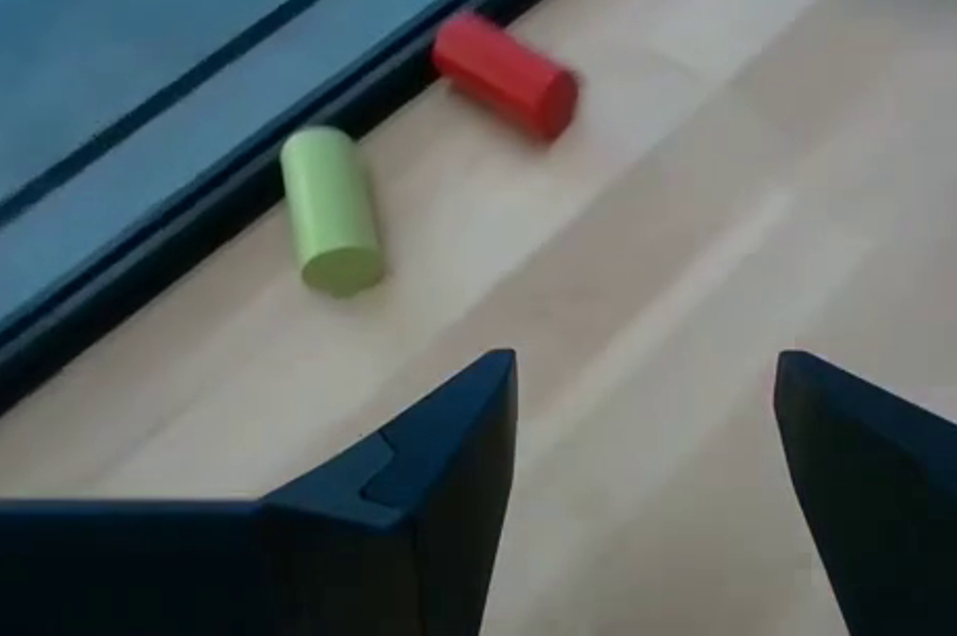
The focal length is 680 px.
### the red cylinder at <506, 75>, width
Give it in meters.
0.03m

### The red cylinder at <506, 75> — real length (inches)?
3in

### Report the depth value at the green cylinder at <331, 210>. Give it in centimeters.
25cm

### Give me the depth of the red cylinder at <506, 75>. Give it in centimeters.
27cm

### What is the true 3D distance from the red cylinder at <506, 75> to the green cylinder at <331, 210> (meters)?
0.09m

